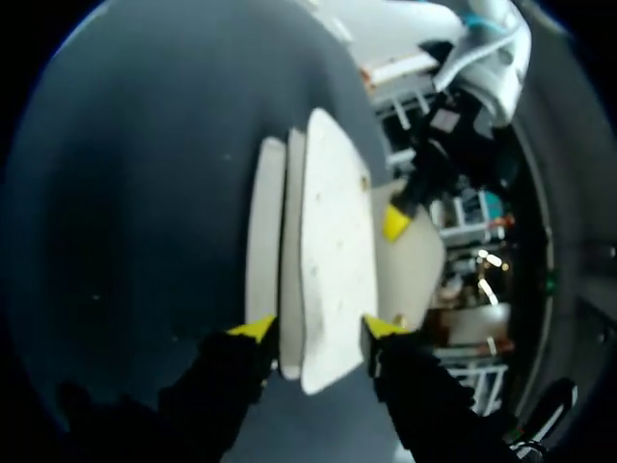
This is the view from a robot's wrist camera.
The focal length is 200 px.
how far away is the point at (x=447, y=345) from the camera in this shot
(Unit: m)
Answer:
2.496
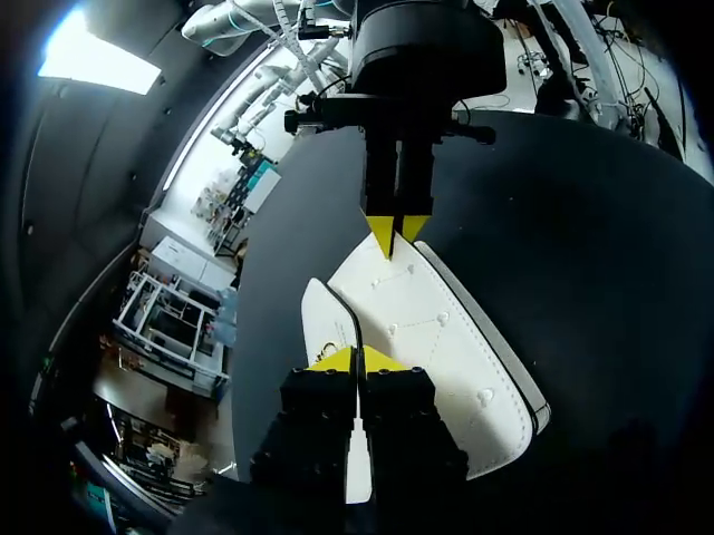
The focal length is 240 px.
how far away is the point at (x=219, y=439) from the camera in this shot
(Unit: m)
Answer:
2.225
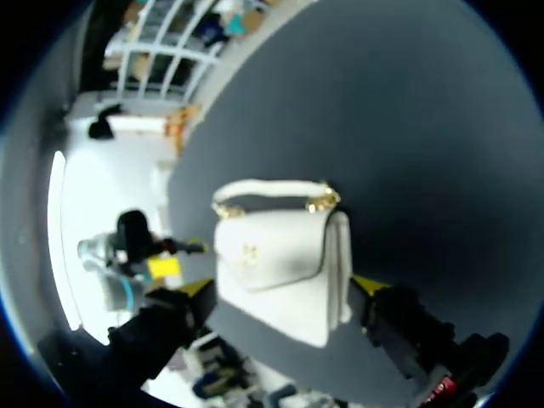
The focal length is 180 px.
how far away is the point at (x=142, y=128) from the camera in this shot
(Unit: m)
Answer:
2.179
